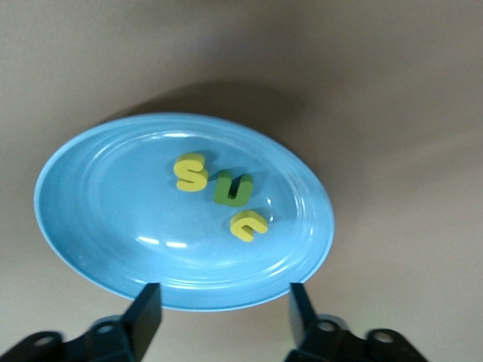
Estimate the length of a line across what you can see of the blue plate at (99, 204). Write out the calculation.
Real size ≈ 18.5 cm
Opposite edges: (39, 174), (330, 248)
Size in pixels = √((330 − 39)² + (248 − 174)²) = 300 px
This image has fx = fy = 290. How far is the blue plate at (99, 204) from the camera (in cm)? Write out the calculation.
Distance = focal length × real size ÷ size in pixels = 290 × 18.5 ÷ 300 = 17.9 cm
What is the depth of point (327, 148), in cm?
18.0
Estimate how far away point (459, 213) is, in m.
0.219
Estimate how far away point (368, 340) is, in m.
0.102
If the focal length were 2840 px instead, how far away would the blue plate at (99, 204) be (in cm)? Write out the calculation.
Distance = focal length × real size ÷ size in pixels = 2840 × 18.5 ÷ 300 = 175.1 cm
